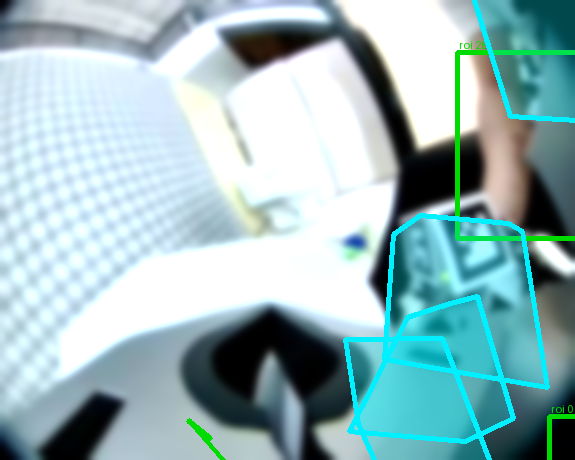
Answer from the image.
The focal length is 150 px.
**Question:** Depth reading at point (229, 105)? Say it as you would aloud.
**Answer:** One hundred fifty-five centimetres

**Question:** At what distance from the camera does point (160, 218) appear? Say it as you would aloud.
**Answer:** Sixty-two centimetres

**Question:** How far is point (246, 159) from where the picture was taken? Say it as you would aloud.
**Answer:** One hundred seventy-two centimetres

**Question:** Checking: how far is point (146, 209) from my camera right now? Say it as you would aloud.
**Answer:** Fifty-six centimetres

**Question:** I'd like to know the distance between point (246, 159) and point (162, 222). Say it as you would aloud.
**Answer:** One hundred thirty-eight centimetres

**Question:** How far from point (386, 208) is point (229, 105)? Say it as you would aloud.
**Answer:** Two hundred ten centimetres

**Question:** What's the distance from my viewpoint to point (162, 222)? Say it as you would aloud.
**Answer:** Sixty-two centimetres

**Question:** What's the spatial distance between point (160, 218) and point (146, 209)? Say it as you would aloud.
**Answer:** Eight centimetres

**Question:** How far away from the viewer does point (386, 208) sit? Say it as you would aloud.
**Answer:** One hundred seven centimetres

